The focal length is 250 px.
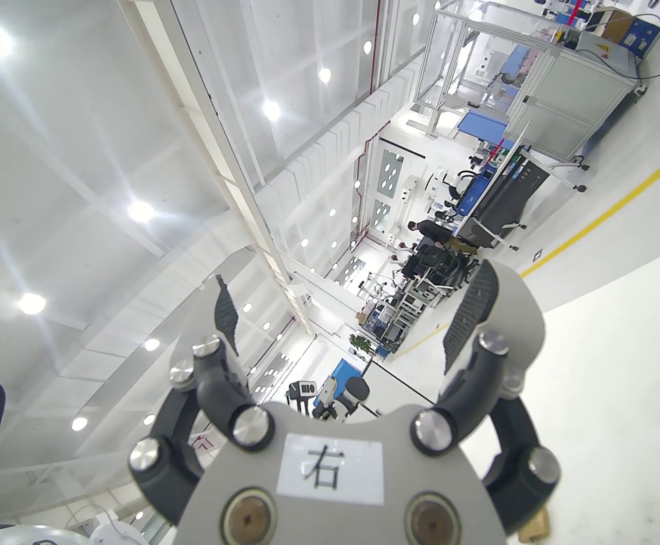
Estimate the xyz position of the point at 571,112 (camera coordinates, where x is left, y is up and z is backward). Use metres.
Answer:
(-2.291, 1.401, -2.254)

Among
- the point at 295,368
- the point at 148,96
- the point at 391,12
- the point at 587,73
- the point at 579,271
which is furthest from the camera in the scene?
the point at 295,368

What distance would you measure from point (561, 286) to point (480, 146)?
549.6 cm

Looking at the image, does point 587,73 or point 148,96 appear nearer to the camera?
point 587,73

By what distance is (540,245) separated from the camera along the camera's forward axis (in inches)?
97.13

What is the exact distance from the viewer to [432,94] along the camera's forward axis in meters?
3.292

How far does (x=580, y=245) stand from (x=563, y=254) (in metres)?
0.180

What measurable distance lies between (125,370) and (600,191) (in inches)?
246.61

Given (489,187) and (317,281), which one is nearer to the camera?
(489,187)

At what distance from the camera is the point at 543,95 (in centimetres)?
229.7

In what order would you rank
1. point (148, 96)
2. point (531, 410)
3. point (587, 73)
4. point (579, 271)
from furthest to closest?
point (148, 96)
point (587, 73)
point (579, 271)
point (531, 410)

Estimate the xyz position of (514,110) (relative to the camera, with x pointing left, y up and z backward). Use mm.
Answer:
(-1913, 1561, -2553)

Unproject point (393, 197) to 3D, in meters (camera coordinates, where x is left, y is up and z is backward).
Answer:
(-1.595, 1.613, -6.742)

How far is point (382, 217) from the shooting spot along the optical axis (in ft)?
22.786

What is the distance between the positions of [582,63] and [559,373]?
3034 mm

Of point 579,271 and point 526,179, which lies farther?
point 526,179

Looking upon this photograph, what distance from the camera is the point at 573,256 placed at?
1792 mm

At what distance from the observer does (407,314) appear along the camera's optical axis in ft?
20.003

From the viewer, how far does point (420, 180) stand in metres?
6.304

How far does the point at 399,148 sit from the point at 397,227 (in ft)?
6.569

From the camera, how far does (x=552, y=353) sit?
42.7cm

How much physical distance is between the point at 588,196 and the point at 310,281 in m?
4.666

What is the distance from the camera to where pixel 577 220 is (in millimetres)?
2008
